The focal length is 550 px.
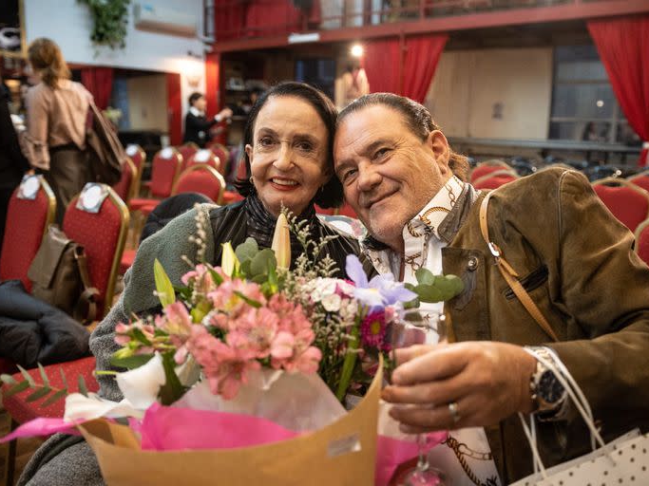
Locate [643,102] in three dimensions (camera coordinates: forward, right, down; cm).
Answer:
(784, 459, -202)

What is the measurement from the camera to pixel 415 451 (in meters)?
0.74

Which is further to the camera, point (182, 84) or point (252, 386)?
point (182, 84)

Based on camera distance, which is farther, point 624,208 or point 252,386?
point 624,208

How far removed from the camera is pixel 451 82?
11.7m

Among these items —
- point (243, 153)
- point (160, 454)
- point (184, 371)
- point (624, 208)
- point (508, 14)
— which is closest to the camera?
point (160, 454)

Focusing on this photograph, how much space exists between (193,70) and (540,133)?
26.0ft

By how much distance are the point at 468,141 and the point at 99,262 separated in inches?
404

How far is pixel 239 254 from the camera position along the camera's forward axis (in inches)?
31.0

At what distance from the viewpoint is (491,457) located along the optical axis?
958 millimetres

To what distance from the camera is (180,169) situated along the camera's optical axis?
6.30 m

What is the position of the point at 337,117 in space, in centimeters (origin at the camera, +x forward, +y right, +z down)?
(141, 3, -32)

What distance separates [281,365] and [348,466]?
13 centimetres

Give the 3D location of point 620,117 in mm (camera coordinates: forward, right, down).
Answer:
(10268, 5579, -2369)

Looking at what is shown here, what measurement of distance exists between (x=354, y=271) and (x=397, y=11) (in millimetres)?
10322

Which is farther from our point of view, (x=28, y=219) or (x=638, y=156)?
(x=638, y=156)

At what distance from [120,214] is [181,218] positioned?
1047 mm

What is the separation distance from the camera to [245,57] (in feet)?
45.8

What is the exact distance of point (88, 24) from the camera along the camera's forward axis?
36.7 feet

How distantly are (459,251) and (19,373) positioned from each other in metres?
1.68

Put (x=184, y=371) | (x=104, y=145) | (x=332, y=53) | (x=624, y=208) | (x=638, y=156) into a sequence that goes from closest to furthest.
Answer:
(x=184, y=371) → (x=624, y=208) → (x=104, y=145) → (x=638, y=156) → (x=332, y=53)

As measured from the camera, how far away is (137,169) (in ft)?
20.2

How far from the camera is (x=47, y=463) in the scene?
3.51 ft
